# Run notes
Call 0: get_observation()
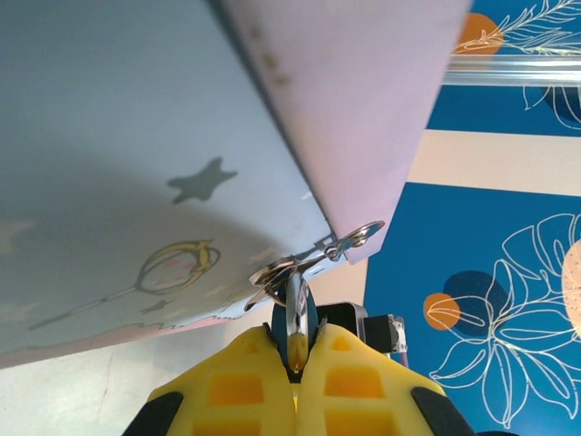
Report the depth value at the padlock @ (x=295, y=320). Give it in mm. Approx. 80 millimeters
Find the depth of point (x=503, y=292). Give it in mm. Approx. 609 millimeters
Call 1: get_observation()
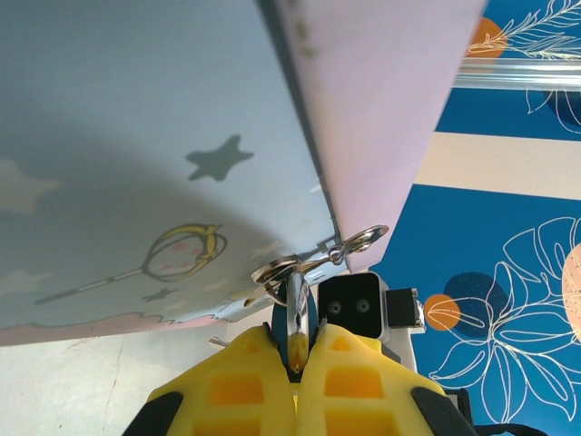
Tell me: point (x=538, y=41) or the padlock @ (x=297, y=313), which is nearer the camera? The padlock @ (x=297, y=313)
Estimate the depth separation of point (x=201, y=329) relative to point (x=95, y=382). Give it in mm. Approx. 114 millimeters
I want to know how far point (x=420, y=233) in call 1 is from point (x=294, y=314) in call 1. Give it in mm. Approx. 631 millimeters
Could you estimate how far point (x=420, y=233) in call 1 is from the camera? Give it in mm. Approx. 665 millimeters
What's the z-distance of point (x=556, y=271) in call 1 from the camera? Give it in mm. Approx. 605 millimeters
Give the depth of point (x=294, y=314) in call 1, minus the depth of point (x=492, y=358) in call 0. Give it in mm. -508 millimeters
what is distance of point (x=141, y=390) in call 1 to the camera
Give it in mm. Approx. 218 millimeters
